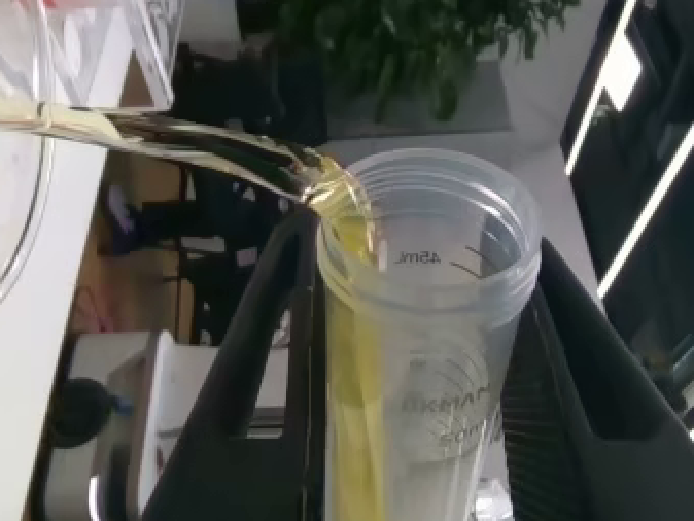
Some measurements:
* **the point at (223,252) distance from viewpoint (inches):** 113.0
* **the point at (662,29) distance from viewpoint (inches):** 196.7
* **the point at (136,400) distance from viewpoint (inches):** 74.5
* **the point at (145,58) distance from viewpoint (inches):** 12.0
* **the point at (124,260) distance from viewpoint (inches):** 98.8
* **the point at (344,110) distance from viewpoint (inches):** 131.4
